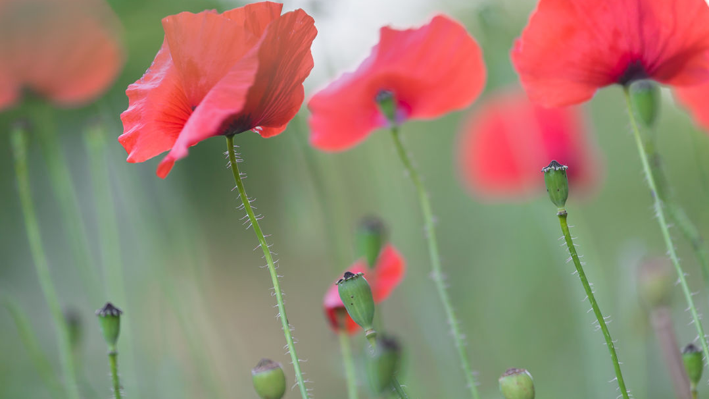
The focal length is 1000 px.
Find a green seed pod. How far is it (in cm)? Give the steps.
Position in the image: (357, 298)
Edges: (347, 271), (368, 328)
Size in pixels = sqrt((368 - 347)^2 + (328 - 271)^2) = 61 px
Actual size: about 1.8 cm
Depth = focal length * actual size / size in pixels = 1000 * 1.8 / 61 = 29.5 cm
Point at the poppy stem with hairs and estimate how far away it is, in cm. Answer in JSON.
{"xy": [268, 265], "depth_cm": 30.4}
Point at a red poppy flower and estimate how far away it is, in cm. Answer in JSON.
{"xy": [613, 33], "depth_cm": 33.2}
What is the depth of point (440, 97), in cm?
39.1
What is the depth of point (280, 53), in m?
0.31
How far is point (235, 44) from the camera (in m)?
0.31
